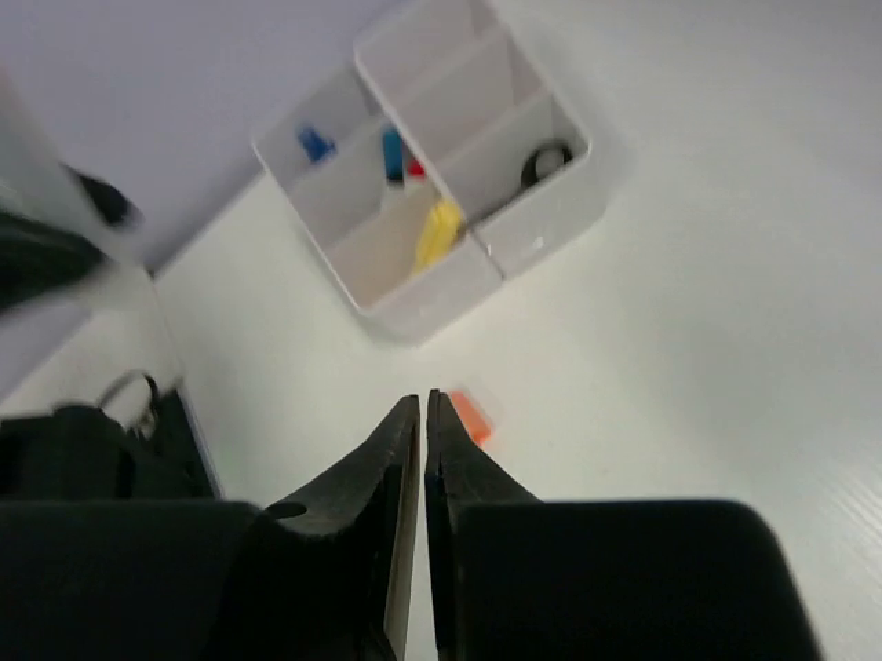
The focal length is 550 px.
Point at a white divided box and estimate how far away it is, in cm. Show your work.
Location: (443, 75)
Edge pixels: (354, 50), (510, 275)
Apparent size = √((510 - 354)² + (275 - 50)²) = 274 px
Actual size ≈ 19.0 cm
Distance from the camera = focal length × actual size / apparent size = 550 × 19.0 / 274 = 38.1 cm
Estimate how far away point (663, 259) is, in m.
0.37
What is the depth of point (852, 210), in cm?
33.2
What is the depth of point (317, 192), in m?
0.39
